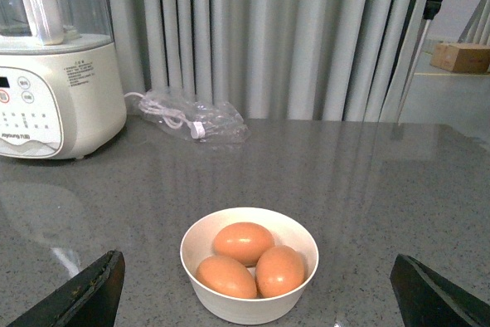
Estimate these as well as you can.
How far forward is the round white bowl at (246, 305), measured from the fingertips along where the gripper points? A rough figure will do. Around 10 centimetres
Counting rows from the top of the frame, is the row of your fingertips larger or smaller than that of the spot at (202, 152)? Larger
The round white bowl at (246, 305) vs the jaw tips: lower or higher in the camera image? Lower
